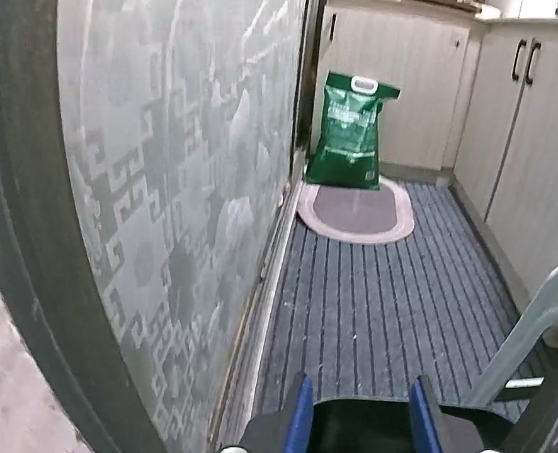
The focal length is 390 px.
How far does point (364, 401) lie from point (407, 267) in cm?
72.8

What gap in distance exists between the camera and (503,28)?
1.005 meters

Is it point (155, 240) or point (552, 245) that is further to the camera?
point (552, 245)

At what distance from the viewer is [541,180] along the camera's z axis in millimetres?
758

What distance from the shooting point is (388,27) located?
4.063ft

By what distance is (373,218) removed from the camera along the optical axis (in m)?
1.208

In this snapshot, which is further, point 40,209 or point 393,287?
point 393,287

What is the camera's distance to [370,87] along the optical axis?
1.339 m

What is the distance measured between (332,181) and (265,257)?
0.706 meters

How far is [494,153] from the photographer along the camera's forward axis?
41.29 inches

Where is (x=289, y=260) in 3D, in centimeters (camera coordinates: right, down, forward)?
(2.6, 8.6, 98.9)

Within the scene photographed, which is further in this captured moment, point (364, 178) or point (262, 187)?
point (364, 178)

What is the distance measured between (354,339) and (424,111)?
999 millimetres

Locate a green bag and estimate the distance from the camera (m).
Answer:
(354, 129), 1.340 m

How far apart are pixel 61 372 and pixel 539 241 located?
2.997ft

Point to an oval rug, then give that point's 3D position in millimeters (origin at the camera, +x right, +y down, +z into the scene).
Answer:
[358, 214], at (253, -41, 1232)

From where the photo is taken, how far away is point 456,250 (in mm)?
1055

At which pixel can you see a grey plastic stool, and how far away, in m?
(546, 311), 0.295 m

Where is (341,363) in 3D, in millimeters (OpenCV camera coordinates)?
(114, 258, 692)

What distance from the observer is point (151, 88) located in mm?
227

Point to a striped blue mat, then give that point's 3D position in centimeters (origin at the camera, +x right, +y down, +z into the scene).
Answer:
(383, 299), at (24.0, 16.7, 86.2)
